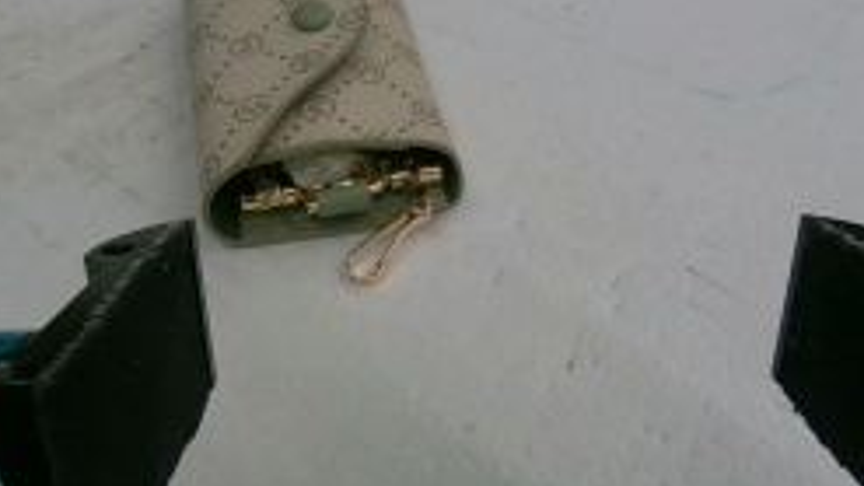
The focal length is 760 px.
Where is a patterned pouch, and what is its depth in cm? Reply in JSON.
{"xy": [323, 138], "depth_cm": 17.0}
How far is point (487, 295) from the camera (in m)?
0.179
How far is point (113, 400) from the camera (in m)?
0.082
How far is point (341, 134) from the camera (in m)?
0.171
